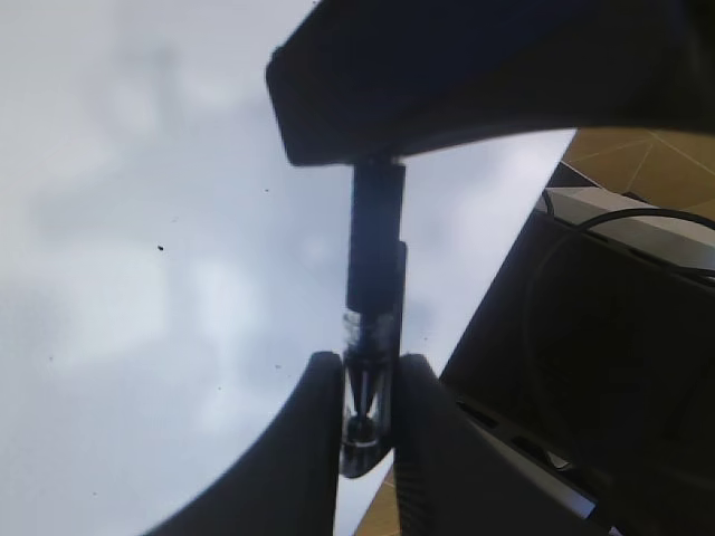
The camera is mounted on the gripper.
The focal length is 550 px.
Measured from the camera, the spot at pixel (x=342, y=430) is 0.110 m away.
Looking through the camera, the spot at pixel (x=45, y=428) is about 0.252 m away.
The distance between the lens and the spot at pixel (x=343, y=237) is 0.261 m.
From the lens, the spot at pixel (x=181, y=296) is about 0.255 m away.
